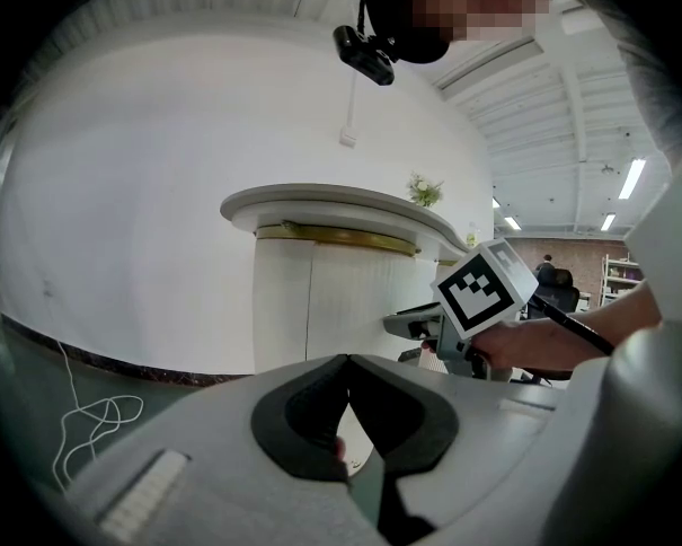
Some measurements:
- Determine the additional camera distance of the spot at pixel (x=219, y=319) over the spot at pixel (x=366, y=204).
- Approx. 460 mm.
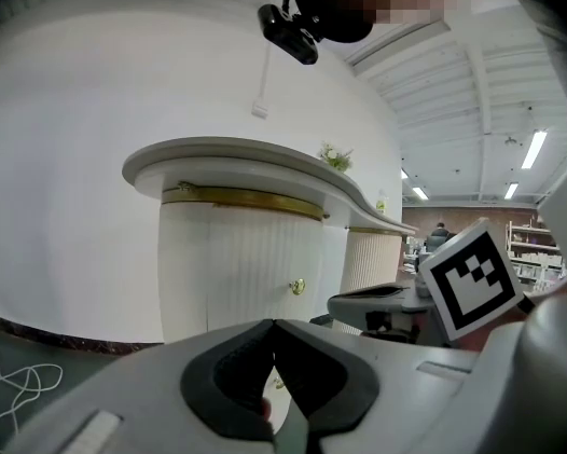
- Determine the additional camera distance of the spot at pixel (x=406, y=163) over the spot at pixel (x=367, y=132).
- Approx. 1850 mm.
